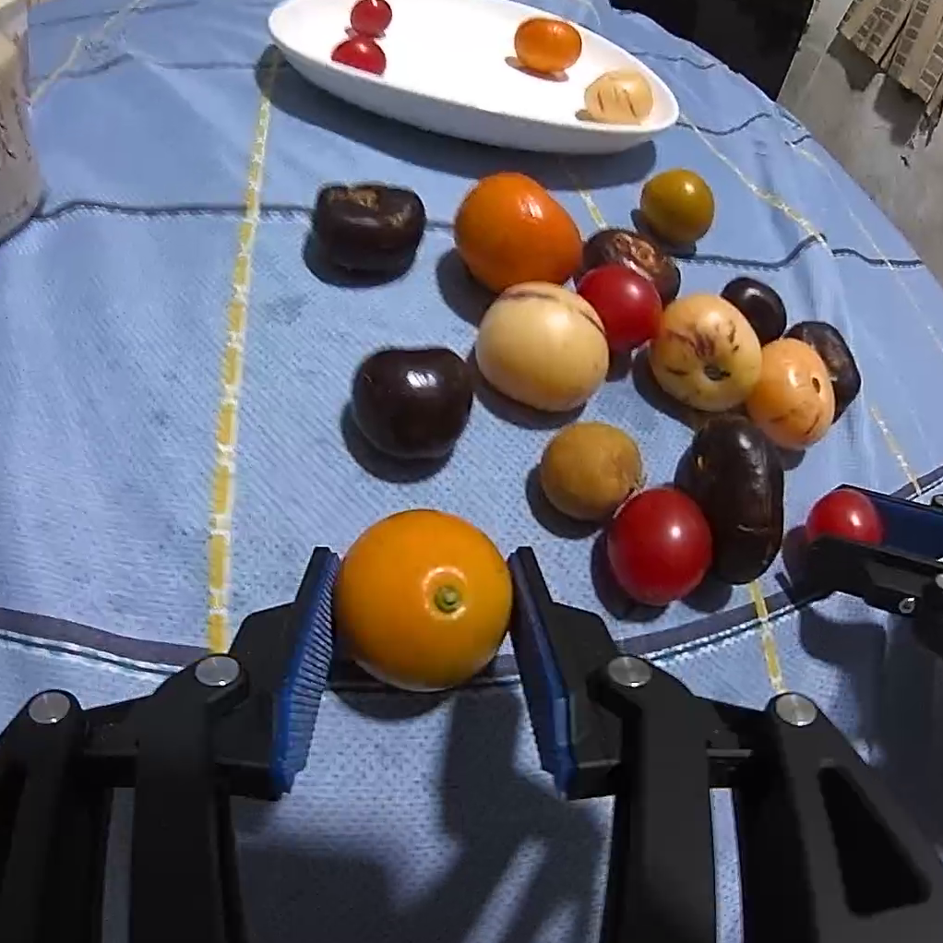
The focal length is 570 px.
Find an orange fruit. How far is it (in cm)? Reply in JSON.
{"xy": [425, 598], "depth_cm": 9.9}
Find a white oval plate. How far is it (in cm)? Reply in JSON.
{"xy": [476, 86], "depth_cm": 30.0}
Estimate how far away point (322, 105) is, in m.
0.263
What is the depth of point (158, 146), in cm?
22.4
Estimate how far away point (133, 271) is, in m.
0.180
